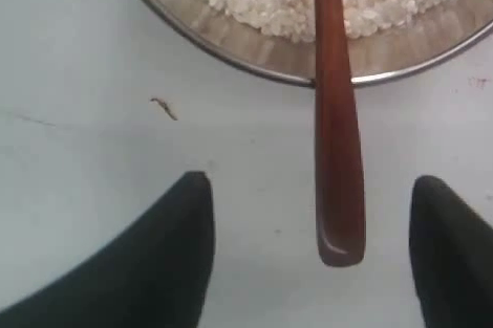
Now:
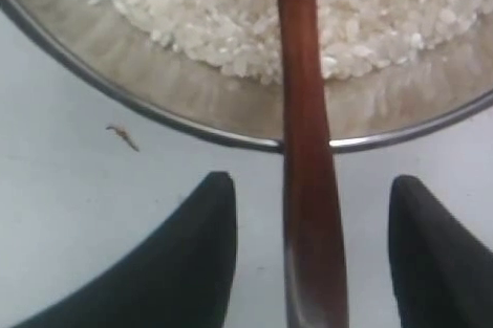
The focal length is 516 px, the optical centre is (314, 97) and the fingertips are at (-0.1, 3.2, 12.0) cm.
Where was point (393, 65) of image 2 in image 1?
[394, 27]
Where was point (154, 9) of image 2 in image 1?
out of view
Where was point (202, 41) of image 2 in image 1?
[248, 7]
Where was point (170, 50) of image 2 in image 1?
[223, 14]
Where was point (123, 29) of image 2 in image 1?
out of view
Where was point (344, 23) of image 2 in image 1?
out of view
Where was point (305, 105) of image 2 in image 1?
[333, 44]
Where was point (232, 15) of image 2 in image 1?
out of view
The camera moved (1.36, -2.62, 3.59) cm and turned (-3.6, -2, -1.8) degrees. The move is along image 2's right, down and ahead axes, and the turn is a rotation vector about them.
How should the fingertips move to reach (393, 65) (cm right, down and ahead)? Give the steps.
Match in image 1: (394, 27)
Lens distortion: small
Without the rotation = (394, 27) rotated by (3.6, 2, 1.8) degrees = (416, -4)
Disparity in y = -4 - 65 = -69 px
Pixels from centre = -4 - 97 = -101 px
Depth = (focal length * move down - pixels from centre * move ahead) / disparity = (516 * (-2.62) - (-101) * 3.59) / (-69) = (-1351.92 - (-362.59)) / (-69) = -989.33 / (-69) = 14.3 cm
Right of the camera = (x - centre x) * depth / focal length = (393 - 314) * 14.3 / 516 = 2.2 cm
Down from the camera = (y - centre y) * depth / focal length = (65 - 97) * 14.3 / 516 = -0.9 cm
Offset = (right, down, depth) - fingertips = (2.2, -0.9, 14.3) - (-0.1, 3.2, 12.0) = (2.3, -4.1, 2.3) cm
Is that point where the fingertips would close? no
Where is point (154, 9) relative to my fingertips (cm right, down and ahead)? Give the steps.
Match in image 1: out of view, so can't triangulate
Depth ≈ 12.5 cm
Right of the camera = (x - centre x) * depth / focal length = (154 - 314) * 12.5 / 516 = -3.9 cm
Down from the camera = (y - centre y) * depth / focal length = (9 - 97) * 12.5 / 516 = -2.1 cm
Offset = (right, down, depth) - fingertips = (-3.9, -2.1, 12.5) - (-0.1, 3.2, 12.0) = (-3.8, -5.3, 0.5) cm
Is that point where the fingertips would close? no
